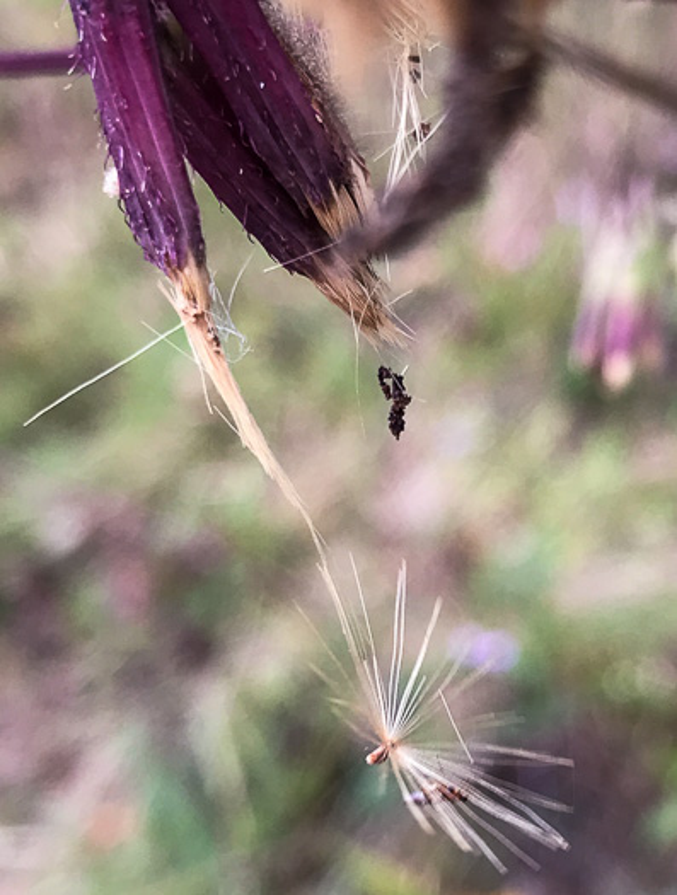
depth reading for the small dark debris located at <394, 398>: 49 mm
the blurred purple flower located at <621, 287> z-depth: 83 mm
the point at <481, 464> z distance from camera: 100 mm
